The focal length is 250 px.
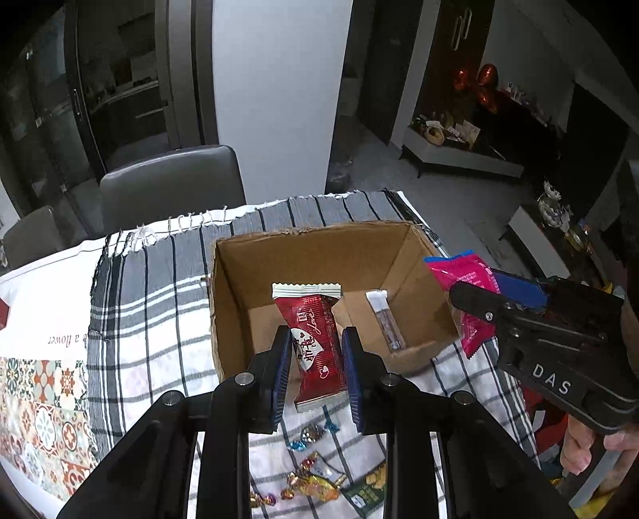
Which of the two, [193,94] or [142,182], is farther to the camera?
[193,94]

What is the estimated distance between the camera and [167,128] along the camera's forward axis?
1037 millimetres

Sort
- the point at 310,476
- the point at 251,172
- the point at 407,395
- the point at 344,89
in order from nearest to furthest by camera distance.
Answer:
the point at 407,395
the point at 310,476
the point at 251,172
the point at 344,89

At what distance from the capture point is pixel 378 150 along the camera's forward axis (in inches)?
90.79

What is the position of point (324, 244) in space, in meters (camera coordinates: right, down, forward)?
(0.009, -0.029, 0.271)

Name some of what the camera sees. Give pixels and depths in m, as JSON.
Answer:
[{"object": "cardboard box", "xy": [303, 243], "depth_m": 0.262}, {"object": "dark red snack bar", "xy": [315, 343], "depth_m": 0.110}]

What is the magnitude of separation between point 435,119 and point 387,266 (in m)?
2.294

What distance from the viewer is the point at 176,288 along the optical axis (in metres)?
0.359

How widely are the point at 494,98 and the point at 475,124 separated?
1.336ft

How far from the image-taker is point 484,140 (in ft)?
6.452

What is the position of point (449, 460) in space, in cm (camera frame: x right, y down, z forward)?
(4.1, 5.8, 5.0)

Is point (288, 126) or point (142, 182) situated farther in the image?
point (288, 126)

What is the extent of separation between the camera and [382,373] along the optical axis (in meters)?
0.083

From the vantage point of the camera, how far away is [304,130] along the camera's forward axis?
1105mm

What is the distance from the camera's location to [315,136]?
1153 millimetres

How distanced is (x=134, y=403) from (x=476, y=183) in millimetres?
3101

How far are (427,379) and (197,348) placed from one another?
1.096ft

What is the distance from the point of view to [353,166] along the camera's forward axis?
2016mm
